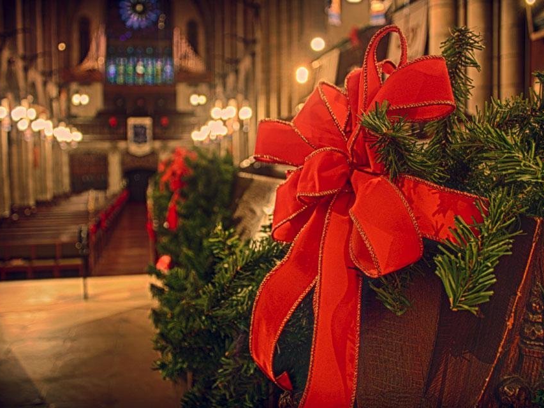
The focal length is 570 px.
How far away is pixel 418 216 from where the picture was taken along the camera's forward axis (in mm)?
805

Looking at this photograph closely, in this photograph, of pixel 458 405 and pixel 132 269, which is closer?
pixel 458 405

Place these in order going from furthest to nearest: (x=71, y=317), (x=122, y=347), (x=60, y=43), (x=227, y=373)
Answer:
(x=60, y=43) → (x=71, y=317) → (x=122, y=347) → (x=227, y=373)

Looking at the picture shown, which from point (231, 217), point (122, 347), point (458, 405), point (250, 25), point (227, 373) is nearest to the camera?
point (458, 405)

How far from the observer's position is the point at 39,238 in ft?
47.9

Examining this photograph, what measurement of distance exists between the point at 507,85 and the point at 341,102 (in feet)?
14.9

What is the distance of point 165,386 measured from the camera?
11.5ft

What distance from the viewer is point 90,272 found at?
12213 mm

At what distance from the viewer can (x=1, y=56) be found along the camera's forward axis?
66.6 feet

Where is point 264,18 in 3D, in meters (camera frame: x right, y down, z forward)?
(-0.23, -6.19, 18.91)

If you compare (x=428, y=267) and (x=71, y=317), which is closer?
(x=428, y=267)

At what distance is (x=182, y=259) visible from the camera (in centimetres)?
153

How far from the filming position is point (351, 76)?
0.97 metres

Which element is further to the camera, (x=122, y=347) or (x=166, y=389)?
(x=122, y=347)

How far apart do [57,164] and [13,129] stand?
40.4 ft

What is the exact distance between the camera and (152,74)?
38100mm

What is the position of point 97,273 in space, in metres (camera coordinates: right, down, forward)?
(-3.75, 1.49, 12.27)

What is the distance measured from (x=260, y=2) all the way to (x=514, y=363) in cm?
2058

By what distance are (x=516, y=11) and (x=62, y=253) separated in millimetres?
10529

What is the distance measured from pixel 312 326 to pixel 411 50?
19.6 ft

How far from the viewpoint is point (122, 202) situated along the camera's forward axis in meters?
27.9

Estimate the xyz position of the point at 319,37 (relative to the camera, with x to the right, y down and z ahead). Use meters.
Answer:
(1.31, -4.57, 15.57)

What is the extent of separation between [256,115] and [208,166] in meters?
18.5
